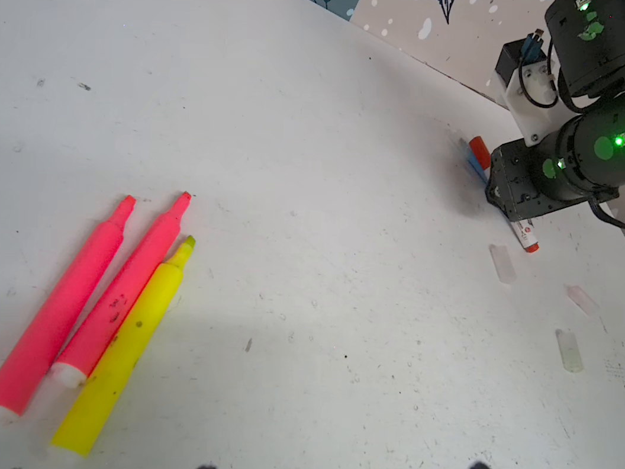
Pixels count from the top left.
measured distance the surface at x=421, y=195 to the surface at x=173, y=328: 27.8 cm.
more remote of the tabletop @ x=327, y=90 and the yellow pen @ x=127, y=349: The tabletop.
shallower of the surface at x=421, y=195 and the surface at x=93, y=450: The surface at x=93, y=450.
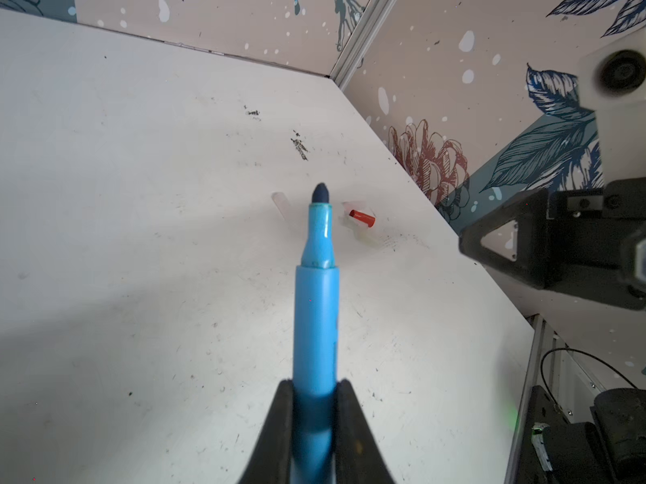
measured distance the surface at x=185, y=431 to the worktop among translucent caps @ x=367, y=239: 31.1 cm.
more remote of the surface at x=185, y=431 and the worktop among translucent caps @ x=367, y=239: The worktop among translucent caps @ x=367, y=239.
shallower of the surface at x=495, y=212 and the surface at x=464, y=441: The surface at x=495, y=212.
